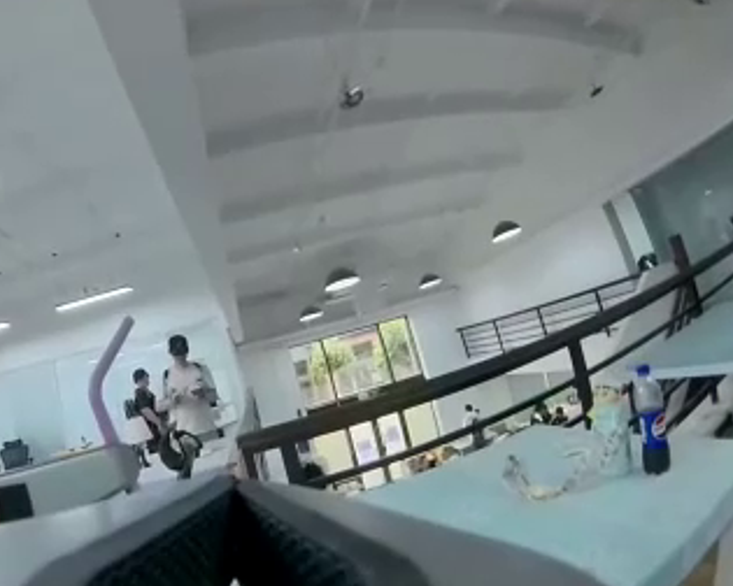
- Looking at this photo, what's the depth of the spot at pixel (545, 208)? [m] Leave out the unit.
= 6.26
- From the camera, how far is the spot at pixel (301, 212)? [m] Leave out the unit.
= 5.26
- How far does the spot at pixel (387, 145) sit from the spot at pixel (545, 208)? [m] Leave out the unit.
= 3.35
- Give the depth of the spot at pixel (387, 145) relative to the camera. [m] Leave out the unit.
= 4.57
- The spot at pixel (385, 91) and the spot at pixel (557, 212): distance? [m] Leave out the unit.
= 3.99
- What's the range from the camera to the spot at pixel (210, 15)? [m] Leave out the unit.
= 1.94
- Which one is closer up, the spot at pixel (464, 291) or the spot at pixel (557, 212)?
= spot at pixel (557, 212)
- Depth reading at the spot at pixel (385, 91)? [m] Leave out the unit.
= 3.64
